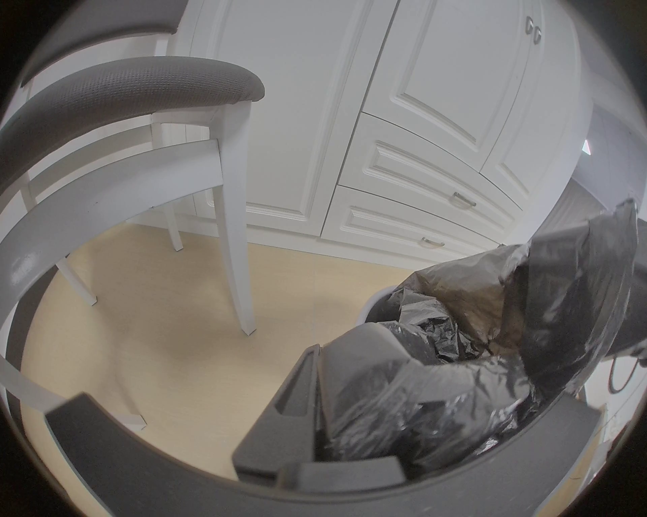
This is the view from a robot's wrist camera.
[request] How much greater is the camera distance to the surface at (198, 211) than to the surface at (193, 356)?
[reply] 0.170 m.
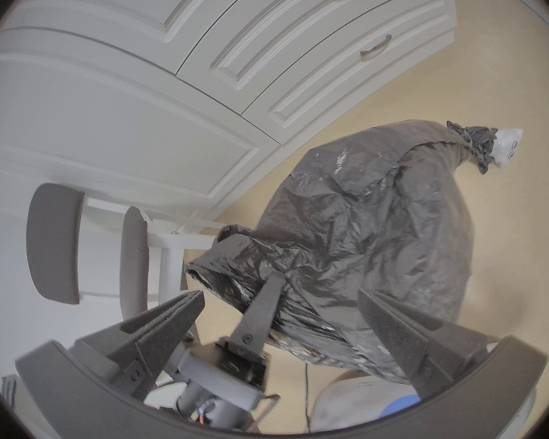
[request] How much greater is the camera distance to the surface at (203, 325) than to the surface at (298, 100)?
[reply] 0.436 m.
